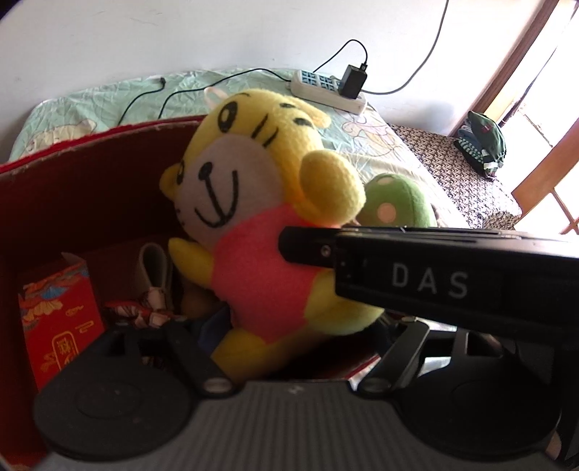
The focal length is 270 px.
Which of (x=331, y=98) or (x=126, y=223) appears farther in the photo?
(x=331, y=98)

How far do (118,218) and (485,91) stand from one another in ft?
5.078

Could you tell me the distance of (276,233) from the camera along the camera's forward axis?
0.131m

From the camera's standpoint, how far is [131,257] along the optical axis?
0.723 feet

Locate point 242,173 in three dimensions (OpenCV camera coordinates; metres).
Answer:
(-0.029, -0.035, 0.135)

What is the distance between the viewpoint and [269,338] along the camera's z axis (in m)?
0.128

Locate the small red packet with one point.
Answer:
[60,319]

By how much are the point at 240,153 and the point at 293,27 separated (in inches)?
21.85

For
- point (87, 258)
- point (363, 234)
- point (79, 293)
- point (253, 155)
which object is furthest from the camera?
point (87, 258)

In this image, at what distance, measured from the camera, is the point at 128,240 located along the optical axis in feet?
0.736

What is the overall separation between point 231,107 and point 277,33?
511mm

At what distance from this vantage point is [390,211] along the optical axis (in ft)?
0.661

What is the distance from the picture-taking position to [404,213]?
0.198 m

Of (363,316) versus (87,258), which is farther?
(87,258)

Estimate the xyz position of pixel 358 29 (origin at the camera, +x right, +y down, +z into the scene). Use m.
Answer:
(0.154, -0.552, 0.530)

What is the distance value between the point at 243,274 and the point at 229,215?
0.033m

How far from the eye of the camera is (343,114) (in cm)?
52.2

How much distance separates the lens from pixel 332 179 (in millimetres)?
118
